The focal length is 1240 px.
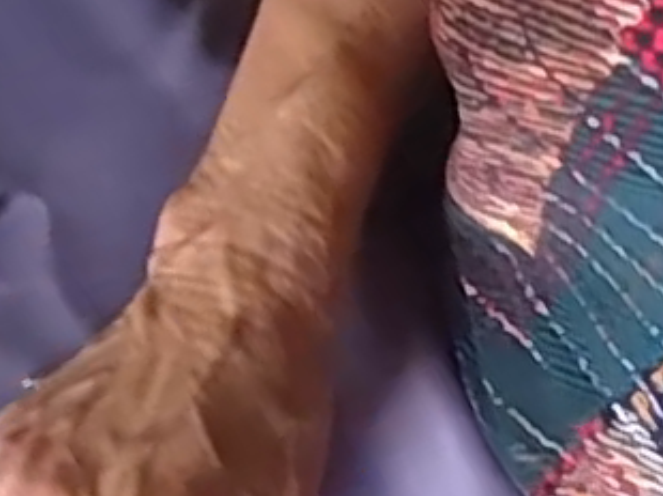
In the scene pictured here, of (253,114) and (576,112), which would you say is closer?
(576,112)

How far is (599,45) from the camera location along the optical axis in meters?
0.214

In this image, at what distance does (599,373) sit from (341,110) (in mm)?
86

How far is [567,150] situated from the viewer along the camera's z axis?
234mm

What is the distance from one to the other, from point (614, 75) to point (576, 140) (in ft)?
0.062

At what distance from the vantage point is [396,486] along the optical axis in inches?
12.59

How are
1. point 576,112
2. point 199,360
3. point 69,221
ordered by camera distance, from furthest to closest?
point 69,221
point 199,360
point 576,112

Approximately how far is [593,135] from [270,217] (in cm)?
8.8

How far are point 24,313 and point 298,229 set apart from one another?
0.325ft

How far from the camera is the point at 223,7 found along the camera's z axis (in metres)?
0.393

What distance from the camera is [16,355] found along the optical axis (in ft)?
1.113

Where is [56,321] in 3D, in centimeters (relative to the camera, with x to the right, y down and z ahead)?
(-7.7, 2.1, 34.4)

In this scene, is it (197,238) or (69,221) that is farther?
(69,221)

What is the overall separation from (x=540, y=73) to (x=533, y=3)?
0.54 inches

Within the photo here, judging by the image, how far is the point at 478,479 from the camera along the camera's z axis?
0.315 m

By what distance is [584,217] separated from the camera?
0.817 ft

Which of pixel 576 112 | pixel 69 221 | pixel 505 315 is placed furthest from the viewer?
pixel 69 221

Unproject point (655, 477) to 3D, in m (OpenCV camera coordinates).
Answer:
(0.072, 0.051, 0.277)

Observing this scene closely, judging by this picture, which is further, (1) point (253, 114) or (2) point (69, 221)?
(2) point (69, 221)

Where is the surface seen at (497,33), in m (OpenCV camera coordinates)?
(0.032, -0.042, 0.242)

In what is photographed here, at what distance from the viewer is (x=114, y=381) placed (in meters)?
0.277

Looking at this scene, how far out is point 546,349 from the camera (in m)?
0.296

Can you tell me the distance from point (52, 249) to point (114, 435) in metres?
0.100
